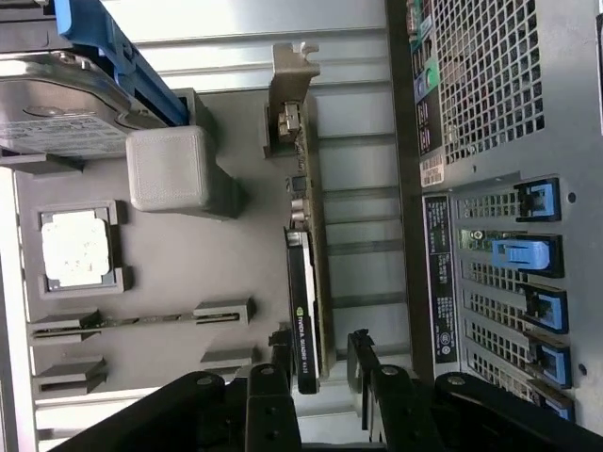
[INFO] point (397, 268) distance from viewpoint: 10.9 inches
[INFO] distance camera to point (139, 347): 10.6 inches
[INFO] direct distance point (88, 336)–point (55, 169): 4.6 inches
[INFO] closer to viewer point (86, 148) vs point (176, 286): point (86, 148)
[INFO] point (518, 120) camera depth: 5.9 inches
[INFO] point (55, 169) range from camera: 10.0 inches
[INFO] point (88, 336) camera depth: 10.0 inches
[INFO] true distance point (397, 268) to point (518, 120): 5.8 inches
